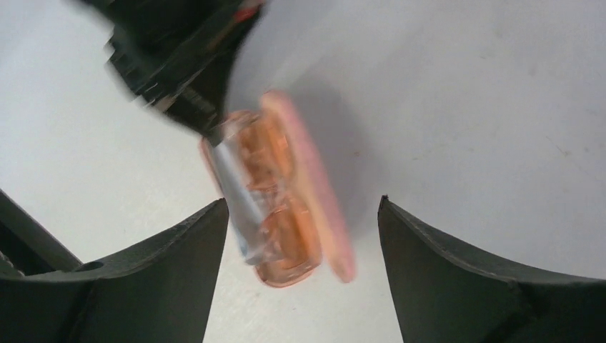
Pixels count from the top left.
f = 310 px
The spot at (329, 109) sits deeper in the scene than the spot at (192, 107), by 7.6 cm.
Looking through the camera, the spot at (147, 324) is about 7.2 cm away.
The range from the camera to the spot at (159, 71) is 16.8 cm.
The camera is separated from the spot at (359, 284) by 29.3 cm.
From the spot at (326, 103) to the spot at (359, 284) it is 17.5 cm.
